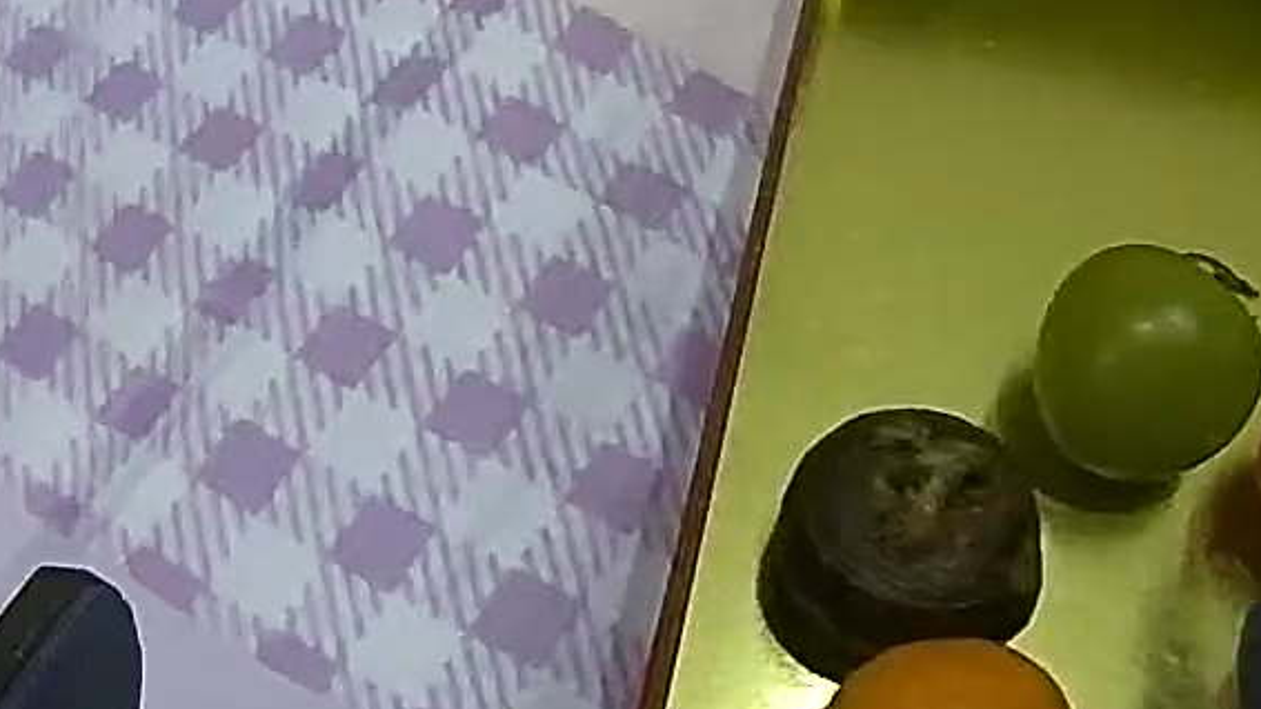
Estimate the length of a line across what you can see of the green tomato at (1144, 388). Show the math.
Actual span ~ 3.7 cm
Edge pixels: (1126, 482), (1172, 251)
Span in pixels = sqrt((1172 - 1126)**2 + (482 - 251)**2) = 236 px
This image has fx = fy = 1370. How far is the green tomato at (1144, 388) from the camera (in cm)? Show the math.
Depth = focal length * actual span / span in pixels = 1370 * 3.7 / 236 = 21.5 cm
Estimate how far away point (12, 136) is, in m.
0.25
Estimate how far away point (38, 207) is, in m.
0.24
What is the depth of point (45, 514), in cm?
20.1
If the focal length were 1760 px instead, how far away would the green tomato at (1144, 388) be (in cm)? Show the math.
Depth = focal length * actual span / span in pixels = 1760 * 3.7 / 236 = 27.6 cm
